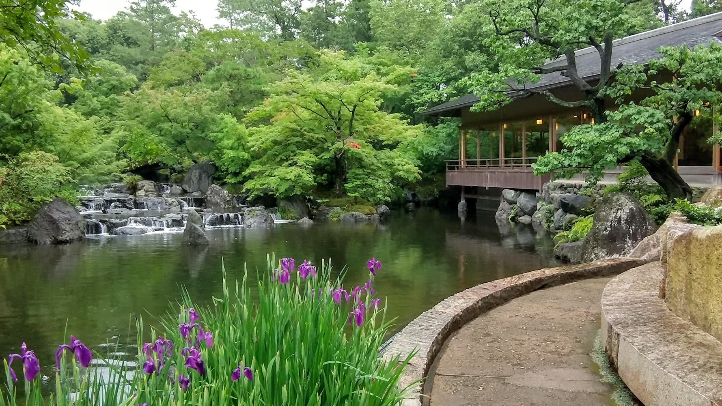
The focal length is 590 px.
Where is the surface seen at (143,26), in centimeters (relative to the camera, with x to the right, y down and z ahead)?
(-1265, -1028, 3432)

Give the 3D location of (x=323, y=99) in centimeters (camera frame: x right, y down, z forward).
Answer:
(-130, -358, 2043)

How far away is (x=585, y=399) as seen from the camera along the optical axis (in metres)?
3.01

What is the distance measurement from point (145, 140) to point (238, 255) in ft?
44.4

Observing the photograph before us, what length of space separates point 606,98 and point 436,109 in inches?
274

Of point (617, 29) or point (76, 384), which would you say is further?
point (617, 29)

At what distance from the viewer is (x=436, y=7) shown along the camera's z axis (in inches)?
1126

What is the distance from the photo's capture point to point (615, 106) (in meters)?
16.7

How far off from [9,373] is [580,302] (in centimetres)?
425

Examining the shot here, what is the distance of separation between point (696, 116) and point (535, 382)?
1225cm

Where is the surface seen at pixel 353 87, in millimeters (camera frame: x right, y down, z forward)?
(-246, -3870, 19855)

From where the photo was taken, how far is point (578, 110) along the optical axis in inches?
720

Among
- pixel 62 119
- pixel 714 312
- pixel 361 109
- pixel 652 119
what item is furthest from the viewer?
pixel 361 109

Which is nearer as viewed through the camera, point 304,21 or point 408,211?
point 408,211

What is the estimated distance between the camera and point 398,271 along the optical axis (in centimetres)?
1051

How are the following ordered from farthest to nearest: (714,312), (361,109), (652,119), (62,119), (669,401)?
(361,109), (62,119), (652,119), (714,312), (669,401)

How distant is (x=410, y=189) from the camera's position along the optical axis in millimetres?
25794

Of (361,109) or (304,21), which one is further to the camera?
(304,21)

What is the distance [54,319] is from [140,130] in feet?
57.6

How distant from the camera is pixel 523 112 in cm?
1991

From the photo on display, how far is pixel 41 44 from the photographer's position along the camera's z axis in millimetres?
4529

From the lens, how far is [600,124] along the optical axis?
11.0m

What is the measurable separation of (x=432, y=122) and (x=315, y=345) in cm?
2463
